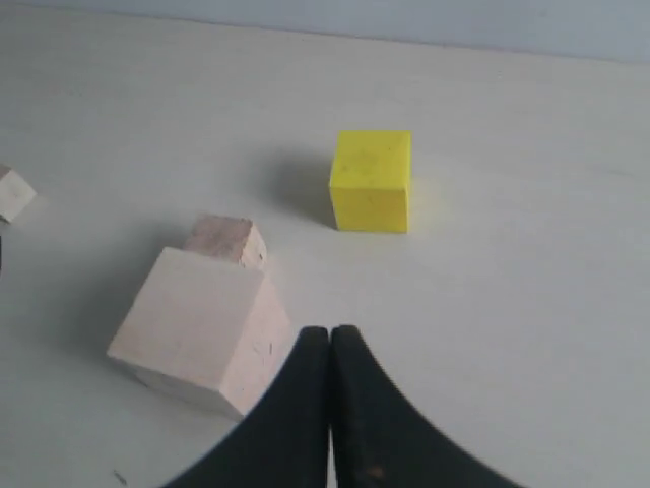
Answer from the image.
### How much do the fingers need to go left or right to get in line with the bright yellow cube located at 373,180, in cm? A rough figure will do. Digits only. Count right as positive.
+4

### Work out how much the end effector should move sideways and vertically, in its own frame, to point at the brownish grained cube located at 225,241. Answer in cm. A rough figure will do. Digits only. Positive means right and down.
[-7, +7]

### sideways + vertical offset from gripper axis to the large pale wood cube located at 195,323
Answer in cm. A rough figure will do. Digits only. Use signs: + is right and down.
[-8, +10]

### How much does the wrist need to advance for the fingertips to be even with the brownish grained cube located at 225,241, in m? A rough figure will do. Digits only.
0.26

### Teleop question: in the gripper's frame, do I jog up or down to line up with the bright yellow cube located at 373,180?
down

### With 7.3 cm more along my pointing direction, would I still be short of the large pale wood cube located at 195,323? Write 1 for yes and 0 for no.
1

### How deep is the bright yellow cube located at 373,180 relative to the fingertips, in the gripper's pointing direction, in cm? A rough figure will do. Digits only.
27

